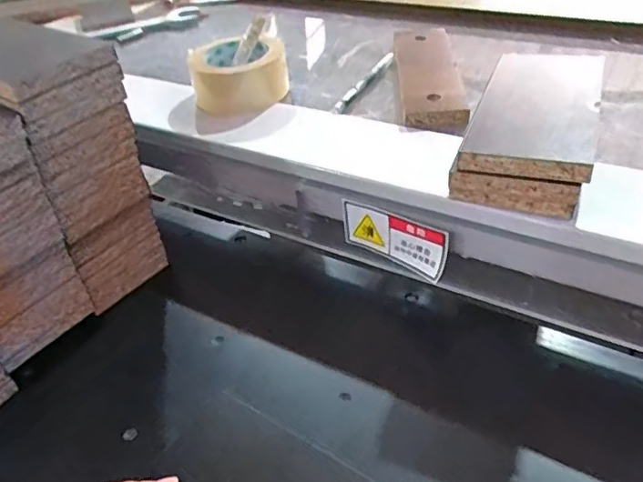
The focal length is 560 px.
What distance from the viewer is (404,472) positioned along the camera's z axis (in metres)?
0.382

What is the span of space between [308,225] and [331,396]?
18.2 centimetres

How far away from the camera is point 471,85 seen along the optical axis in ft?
1.920

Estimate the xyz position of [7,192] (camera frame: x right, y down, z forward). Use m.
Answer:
(-0.238, -0.037, 0.425)

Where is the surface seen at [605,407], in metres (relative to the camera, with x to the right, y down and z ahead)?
(0.222, 0.131, 0.439)

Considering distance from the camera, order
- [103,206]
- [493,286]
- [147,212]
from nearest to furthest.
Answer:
[493,286] < [103,206] < [147,212]

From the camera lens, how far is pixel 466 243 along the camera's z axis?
454 millimetres

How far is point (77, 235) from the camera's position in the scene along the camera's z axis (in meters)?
0.492

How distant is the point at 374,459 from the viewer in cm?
39.2

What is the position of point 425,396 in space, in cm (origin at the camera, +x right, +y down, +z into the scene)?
(9.2, 13.7, 49.3)

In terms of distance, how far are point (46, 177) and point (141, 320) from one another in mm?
179

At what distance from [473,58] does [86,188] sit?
439 mm

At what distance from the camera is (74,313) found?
516mm

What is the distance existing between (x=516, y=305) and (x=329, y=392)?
0.553 feet

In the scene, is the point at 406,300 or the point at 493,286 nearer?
the point at 493,286

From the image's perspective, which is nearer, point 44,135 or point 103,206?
point 44,135

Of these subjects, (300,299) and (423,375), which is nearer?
(423,375)

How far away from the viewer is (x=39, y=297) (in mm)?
476

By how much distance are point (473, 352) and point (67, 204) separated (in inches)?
14.52

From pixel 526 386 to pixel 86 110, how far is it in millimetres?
435

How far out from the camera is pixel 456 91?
1.880 feet

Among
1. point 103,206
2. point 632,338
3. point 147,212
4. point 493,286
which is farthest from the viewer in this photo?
point 147,212

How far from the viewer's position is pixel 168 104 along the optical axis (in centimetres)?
60.9
